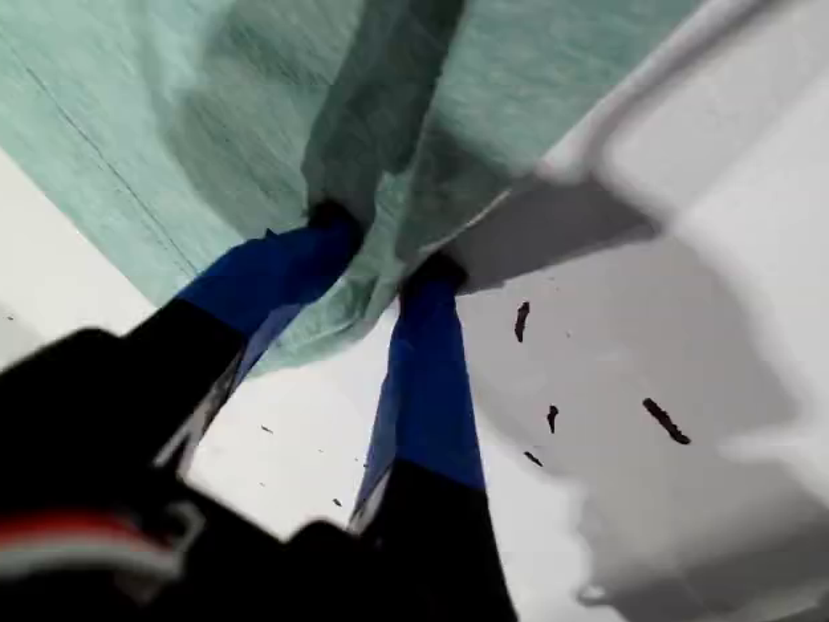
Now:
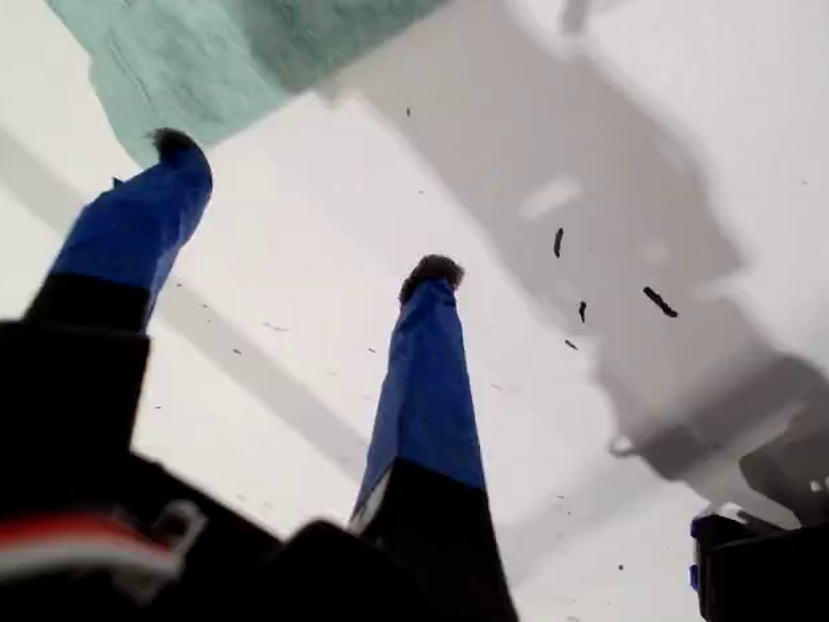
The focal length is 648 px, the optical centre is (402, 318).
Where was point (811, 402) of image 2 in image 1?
out of view
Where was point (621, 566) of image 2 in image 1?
out of view
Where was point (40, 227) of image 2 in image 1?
out of view
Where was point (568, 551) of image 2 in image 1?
out of view
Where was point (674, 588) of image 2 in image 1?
out of view
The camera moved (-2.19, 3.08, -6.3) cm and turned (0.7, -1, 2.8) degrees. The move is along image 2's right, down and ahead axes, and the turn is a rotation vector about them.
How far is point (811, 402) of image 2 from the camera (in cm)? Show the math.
Match in image 1: out of view, so can't triangulate
Estimated depth ≈ 21.2 cm
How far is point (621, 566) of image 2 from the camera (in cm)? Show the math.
Match in image 1: out of view, so can't triangulate
Estimated depth ≈ 31.6 cm
